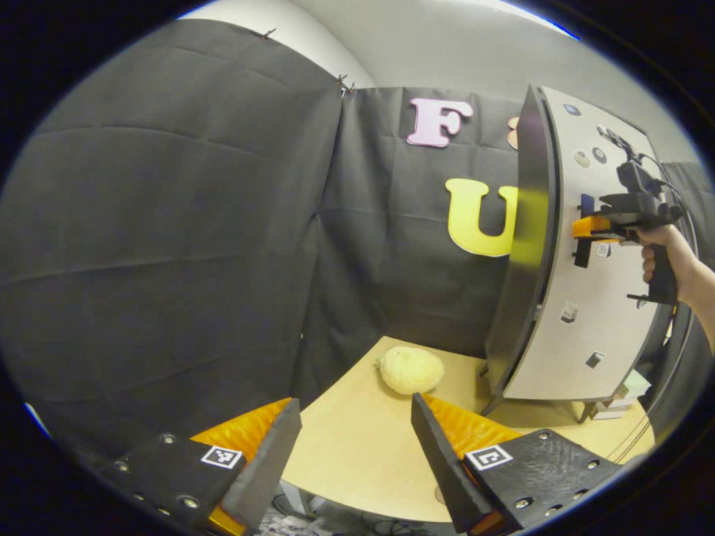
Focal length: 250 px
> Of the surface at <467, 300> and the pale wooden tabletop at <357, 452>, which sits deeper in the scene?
surface at <467, 300>
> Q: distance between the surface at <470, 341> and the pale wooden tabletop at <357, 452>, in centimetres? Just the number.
78.4
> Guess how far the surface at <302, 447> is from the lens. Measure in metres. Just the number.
0.427
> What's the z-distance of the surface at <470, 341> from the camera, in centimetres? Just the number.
100.8
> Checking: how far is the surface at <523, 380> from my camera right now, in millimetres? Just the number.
446
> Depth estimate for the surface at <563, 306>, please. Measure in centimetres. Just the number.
39.1
